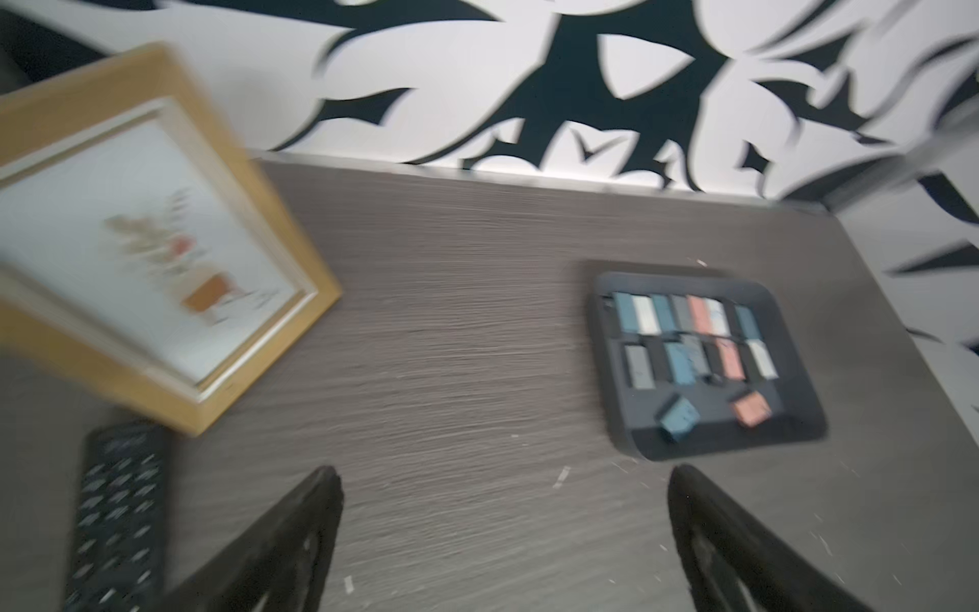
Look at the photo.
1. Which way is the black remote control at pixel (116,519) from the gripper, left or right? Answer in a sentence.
It's left for the black remote control at pixel (116,519).
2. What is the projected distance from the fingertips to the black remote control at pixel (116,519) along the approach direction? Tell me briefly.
Roughly 0.073 m ahead of the tips.
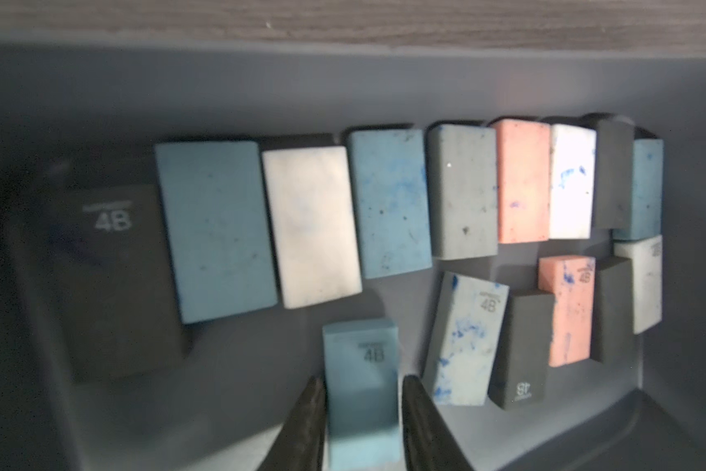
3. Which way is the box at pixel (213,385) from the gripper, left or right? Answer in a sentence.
It's left for the box.
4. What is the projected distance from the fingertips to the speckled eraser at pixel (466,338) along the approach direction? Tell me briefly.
Roughly 0.013 m ahead of the tips.
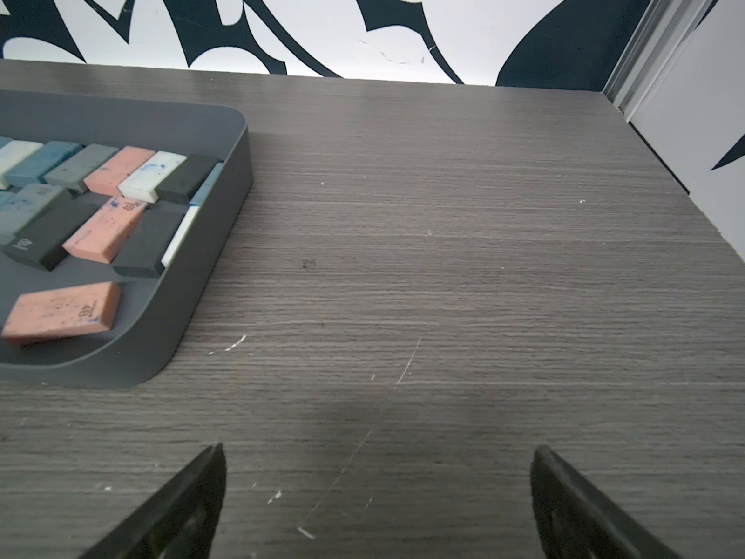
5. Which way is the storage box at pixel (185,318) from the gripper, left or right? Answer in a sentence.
It's left for the storage box at pixel (185,318).
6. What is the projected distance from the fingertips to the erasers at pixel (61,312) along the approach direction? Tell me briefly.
Roughly 0.074 m ahead of the tips.
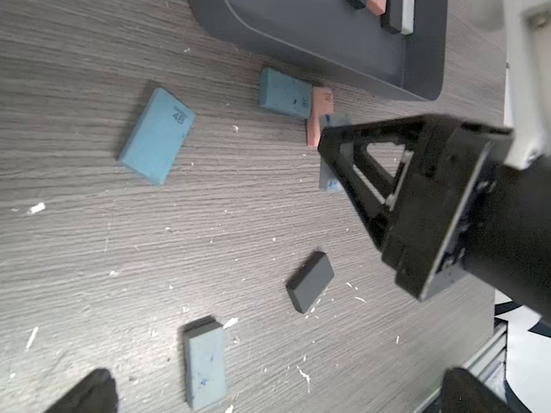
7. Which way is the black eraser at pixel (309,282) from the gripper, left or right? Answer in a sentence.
It's right for the black eraser at pixel (309,282).
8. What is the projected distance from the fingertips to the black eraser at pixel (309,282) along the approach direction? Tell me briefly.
Roughly 0.155 m ahead of the tips.
